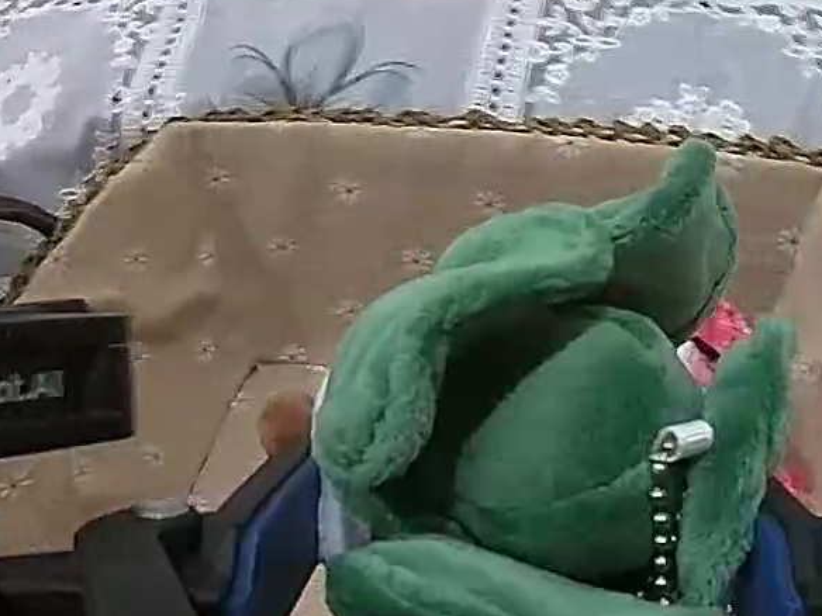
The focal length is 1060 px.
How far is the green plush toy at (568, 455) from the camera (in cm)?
13.3
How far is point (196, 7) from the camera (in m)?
0.37
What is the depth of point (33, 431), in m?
0.13
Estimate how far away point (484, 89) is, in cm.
33.1
